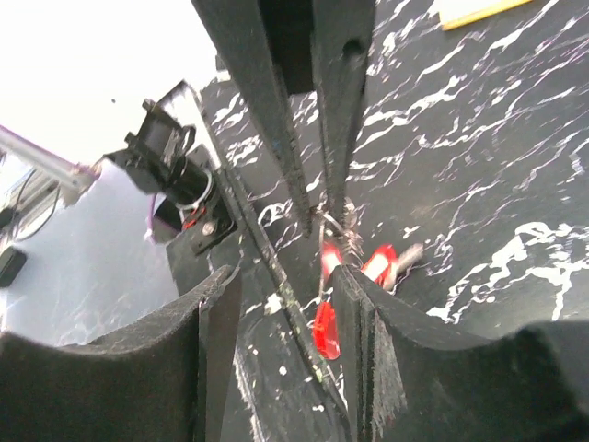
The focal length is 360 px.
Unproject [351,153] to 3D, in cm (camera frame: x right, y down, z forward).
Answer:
(2.3, -3.0, 15.2)

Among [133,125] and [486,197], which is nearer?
[486,197]

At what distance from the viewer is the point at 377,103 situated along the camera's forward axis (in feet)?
1.440

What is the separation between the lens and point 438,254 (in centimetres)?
31.8

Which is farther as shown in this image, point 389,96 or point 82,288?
point 82,288

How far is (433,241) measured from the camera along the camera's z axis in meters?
0.326

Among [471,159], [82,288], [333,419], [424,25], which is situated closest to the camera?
[333,419]

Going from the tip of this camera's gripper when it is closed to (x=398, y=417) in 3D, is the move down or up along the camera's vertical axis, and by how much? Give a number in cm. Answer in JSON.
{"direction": "down", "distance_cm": 2.4}

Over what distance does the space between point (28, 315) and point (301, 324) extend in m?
0.537

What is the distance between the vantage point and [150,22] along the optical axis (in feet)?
2.068

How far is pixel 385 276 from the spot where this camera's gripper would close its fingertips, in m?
0.167

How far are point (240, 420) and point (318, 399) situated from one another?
8.1cm

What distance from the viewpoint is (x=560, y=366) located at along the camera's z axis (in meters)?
0.035

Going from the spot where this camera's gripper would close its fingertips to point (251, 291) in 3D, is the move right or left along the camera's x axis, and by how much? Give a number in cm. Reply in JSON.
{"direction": "left", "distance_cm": 4.0}

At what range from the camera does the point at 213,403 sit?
10.0 centimetres

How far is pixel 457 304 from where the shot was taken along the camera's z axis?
0.292m

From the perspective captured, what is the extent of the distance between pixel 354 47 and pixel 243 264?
13.15 inches

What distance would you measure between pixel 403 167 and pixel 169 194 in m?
0.294

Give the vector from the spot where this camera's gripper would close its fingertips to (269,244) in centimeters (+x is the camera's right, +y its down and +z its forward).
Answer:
(-2.2, 0.6, 27.3)

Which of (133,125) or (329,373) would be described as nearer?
(329,373)

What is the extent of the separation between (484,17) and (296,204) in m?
0.412

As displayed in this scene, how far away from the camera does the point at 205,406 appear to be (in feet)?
0.299

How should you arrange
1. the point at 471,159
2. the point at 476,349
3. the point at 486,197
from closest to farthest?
the point at 476,349 < the point at 486,197 < the point at 471,159

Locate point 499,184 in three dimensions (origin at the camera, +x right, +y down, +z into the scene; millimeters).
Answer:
(182, -35, 320)

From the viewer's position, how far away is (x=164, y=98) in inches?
29.06

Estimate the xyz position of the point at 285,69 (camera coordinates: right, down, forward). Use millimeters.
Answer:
(-4, -70, 163)

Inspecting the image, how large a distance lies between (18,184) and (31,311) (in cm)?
43.9
